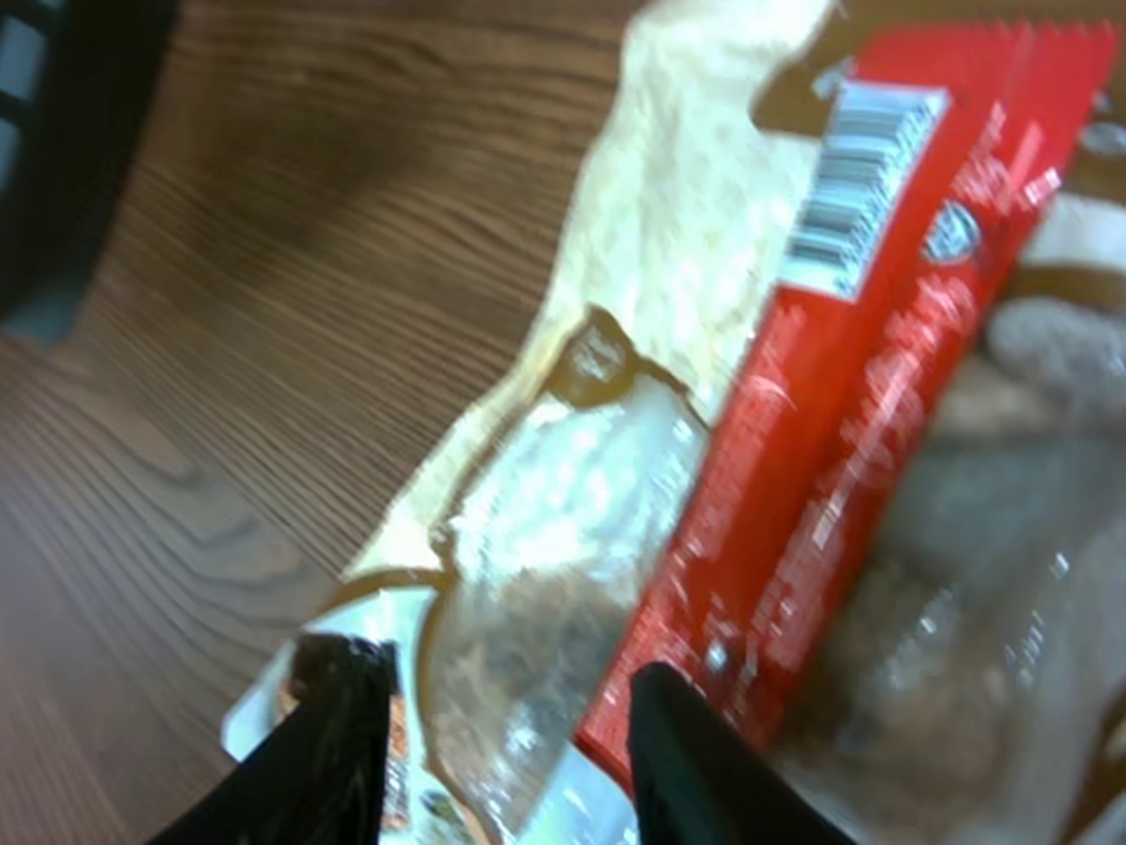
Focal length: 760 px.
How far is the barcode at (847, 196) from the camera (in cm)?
11.0
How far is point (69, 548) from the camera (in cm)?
31.3
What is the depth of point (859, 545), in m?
0.104
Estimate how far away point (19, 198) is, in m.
0.300
